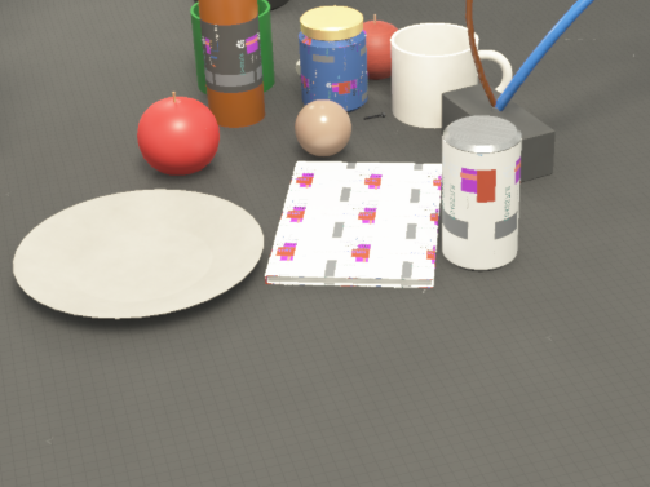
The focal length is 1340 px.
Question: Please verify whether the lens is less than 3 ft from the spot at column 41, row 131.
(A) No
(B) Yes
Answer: A

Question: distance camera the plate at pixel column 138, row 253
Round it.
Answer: 4 ft

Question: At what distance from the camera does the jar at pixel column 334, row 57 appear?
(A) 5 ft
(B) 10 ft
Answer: A

